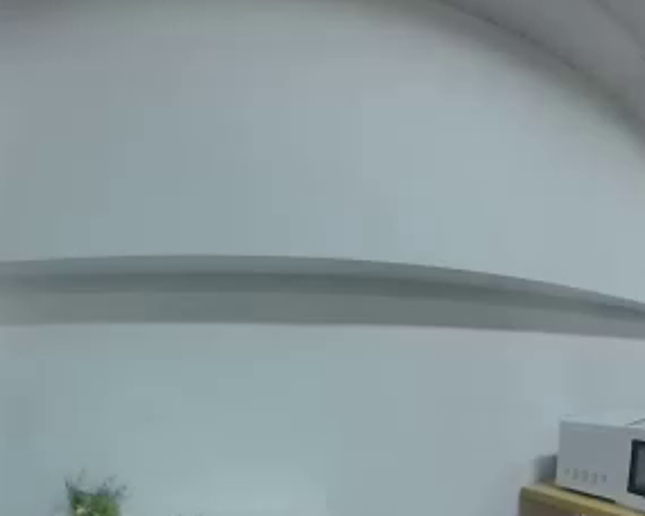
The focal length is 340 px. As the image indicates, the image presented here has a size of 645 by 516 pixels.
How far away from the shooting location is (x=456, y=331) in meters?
1.28

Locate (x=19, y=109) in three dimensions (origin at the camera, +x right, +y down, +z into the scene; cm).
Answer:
(-90.4, -56.8, 83.3)

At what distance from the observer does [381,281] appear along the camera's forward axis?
1.22m

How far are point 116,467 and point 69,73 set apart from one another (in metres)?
1.31

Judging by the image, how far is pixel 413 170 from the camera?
1241 mm

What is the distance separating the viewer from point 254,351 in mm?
972

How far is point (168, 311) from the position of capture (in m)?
0.92

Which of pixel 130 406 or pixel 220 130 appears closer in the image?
pixel 130 406

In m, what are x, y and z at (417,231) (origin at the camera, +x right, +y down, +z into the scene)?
(0.292, -0.083, 1.143)

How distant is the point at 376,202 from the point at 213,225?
50.4 cm

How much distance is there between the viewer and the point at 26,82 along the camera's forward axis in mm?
881

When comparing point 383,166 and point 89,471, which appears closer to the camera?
point 89,471

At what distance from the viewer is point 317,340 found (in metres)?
1.06

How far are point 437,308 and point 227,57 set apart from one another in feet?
3.72

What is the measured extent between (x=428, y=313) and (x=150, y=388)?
3.157 feet

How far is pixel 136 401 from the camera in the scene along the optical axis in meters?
0.79

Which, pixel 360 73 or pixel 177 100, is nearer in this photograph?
pixel 177 100

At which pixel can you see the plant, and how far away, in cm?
[96,503], 56.1 cm
